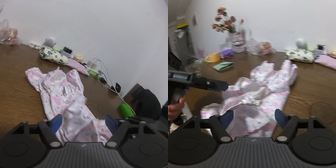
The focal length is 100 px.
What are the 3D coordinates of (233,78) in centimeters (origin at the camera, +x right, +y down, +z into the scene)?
(-8.6, -2.7, 44.0)

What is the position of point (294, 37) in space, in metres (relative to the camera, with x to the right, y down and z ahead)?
(0.338, -0.378, 0.656)

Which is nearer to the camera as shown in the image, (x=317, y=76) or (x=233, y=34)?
(x=317, y=76)

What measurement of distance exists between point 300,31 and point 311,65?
0.355m

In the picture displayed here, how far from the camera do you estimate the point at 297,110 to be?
0.691 feet

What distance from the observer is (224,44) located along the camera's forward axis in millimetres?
912

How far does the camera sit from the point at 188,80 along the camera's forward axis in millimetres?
140

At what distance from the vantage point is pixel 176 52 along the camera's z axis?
2.391 m

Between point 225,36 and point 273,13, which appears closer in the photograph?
point 273,13

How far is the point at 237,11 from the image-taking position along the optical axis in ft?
2.932

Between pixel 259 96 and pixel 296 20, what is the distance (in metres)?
0.695

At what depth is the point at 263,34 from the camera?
33.38 inches

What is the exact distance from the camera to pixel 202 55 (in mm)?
2227

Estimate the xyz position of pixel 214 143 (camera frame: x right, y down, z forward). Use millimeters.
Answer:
(-24, 36, 48)

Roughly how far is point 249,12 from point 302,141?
1090 mm

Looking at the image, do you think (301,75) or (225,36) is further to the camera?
(225,36)

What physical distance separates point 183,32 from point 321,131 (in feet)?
11.938

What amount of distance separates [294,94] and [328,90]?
0.413ft

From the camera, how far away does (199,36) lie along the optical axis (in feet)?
6.359

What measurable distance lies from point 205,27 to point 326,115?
216.6cm

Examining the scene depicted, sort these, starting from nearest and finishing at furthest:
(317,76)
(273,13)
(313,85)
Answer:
(313,85) → (317,76) → (273,13)

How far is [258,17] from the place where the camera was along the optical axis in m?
0.780

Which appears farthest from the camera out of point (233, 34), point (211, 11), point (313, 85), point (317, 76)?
point (211, 11)
